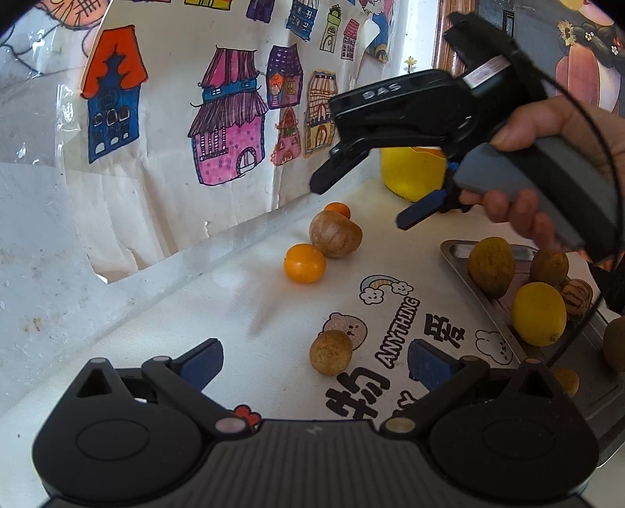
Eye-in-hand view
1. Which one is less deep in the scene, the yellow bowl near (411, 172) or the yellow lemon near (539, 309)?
the yellow lemon
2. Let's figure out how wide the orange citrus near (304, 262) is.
35 millimeters
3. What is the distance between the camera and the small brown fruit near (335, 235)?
270 millimeters
